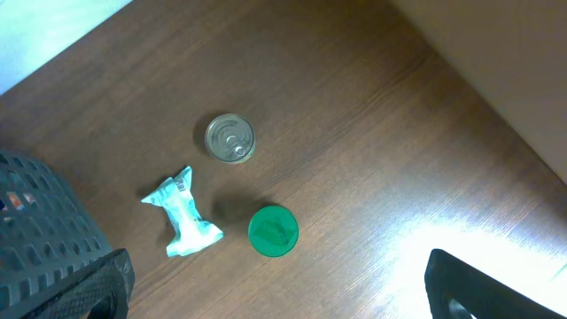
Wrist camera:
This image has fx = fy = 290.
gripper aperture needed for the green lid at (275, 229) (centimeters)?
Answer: 6.3
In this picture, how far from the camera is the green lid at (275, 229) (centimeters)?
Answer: 37.0
